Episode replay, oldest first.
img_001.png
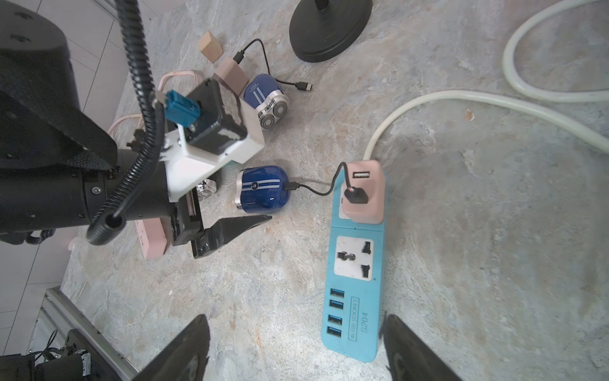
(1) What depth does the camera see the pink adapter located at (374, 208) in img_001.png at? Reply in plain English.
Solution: The distance between the lens and the pink adapter located at (374, 208) in img_001.png is 15.6 centimeters.
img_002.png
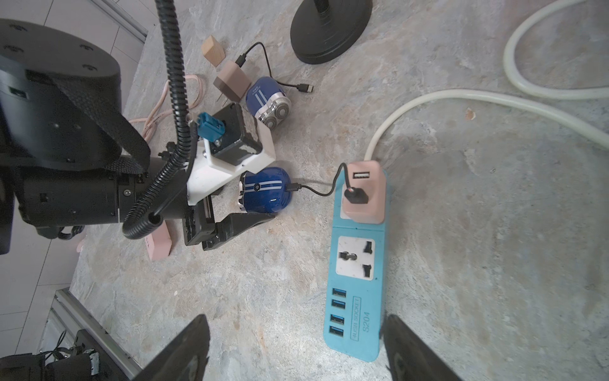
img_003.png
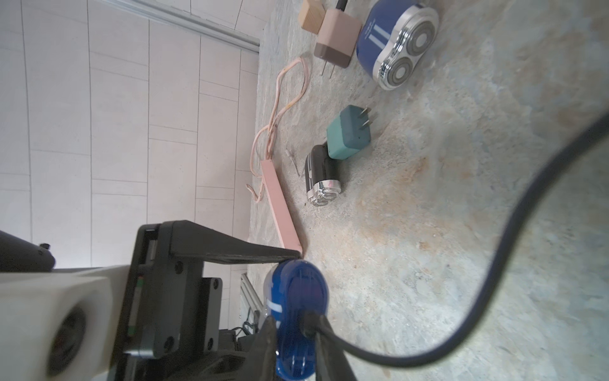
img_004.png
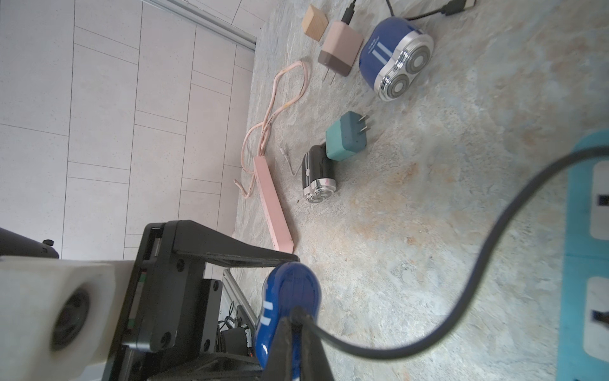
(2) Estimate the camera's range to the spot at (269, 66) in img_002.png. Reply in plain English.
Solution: The camera is separated from the spot at (269, 66) in img_002.png by 33.6 centimeters.
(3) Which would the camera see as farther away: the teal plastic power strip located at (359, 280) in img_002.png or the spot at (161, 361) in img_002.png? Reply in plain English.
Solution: Of the pair the teal plastic power strip located at (359, 280) in img_002.png and the spot at (161, 361) in img_002.png, the one farther out is the teal plastic power strip located at (359, 280) in img_002.png.
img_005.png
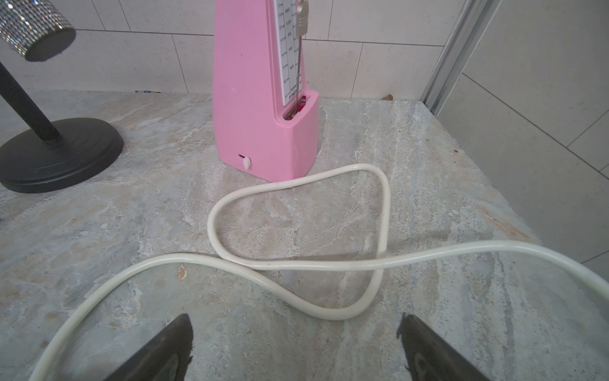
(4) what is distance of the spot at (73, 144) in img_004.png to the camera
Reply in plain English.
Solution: The scene depth at the spot at (73, 144) in img_004.png is 54.6 centimeters.
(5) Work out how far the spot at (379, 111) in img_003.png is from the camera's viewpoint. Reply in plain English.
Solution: The picture puts the spot at (379, 111) in img_003.png at a depth of 22.3 centimeters.
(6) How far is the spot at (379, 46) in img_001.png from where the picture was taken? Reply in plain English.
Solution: From the look of it, the spot at (379, 46) in img_001.png is 26.2 centimeters from the camera.
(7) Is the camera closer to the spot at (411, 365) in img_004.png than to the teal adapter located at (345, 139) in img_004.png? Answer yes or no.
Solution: Yes
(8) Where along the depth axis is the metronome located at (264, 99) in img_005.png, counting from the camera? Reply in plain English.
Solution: The range from the camera to the metronome located at (264, 99) in img_005.png is 18.8 centimeters.
